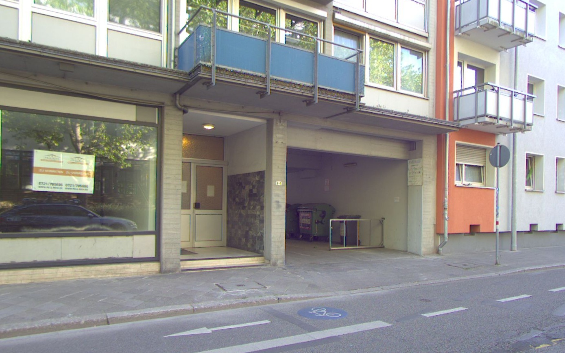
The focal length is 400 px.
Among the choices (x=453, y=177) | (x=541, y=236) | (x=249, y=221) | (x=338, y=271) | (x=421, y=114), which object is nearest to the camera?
(x=338, y=271)

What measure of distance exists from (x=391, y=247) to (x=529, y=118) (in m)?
7.57

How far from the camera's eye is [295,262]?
9534 millimetres

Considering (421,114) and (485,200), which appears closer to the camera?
(421,114)

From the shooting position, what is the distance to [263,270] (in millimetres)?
8458

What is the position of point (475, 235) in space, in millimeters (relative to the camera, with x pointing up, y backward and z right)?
(-1924, -13674, 6516)

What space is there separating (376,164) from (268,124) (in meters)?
5.76

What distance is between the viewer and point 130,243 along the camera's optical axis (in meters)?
7.80

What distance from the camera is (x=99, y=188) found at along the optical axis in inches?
648

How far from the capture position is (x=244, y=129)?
1058 centimetres

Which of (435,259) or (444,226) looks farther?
(444,226)

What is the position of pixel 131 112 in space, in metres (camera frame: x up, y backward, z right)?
(1.21, -7.94, -2.99)

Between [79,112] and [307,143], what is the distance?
5.56 meters

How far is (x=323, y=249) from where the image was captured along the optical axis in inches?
462

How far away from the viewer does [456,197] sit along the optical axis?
1288 centimetres

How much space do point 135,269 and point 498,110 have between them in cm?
1098

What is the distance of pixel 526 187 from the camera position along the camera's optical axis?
49.5 feet

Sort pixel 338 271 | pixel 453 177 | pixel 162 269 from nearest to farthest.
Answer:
pixel 162 269, pixel 338 271, pixel 453 177

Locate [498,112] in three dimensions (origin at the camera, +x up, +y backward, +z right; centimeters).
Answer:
(182, -1230, 644)

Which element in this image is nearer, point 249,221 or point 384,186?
point 249,221

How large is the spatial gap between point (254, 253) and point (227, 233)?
6.95 feet

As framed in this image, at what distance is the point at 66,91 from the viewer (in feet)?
24.1

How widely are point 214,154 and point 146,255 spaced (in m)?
4.32
